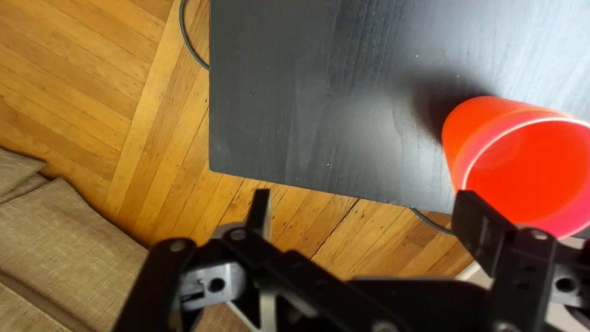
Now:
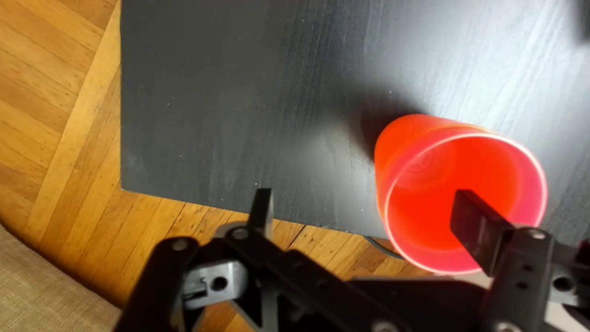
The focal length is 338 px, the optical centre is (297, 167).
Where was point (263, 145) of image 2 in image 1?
[335, 130]
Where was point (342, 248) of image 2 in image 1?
[393, 223]
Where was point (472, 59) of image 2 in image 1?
[543, 40]
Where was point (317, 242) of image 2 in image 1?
[368, 218]
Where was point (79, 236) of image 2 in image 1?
[149, 212]
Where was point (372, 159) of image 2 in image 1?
[439, 140]
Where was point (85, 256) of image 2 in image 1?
[155, 229]
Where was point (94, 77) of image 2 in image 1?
[158, 66]
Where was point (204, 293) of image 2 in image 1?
on the gripper
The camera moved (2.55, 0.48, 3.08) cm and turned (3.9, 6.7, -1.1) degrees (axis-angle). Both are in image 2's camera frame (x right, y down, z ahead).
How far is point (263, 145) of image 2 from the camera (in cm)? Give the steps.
In image 1: (335, 130)
Lens distortion: small
Corrected for the turn = (335, 130) rotated by (-3.9, -6.7, 1.1) degrees = (296, 154)
Parallax in x = 296 − 263 = 33 px
Pixels from centre = 296 − 297 = -1 px
Depth = (focal length × move right − pixels from centre × move ahead) / parallax = (338 × 2.55 − (-1) × 3.08) / 33 = (861.9 − (-3.08)) / 33 = 864.98 / 33 = 26.2 cm
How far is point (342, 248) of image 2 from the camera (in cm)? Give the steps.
In image 1: (393, 223)
Lens distortion: small
Corrected for the turn = (393, 223) rotated by (-3.9, -6.7, 1.1) degrees = (351, 247)
Parallax in x = 351 − 342 = 9 px, too small to triangulate
Estimated depth ≈ 83.1 cm
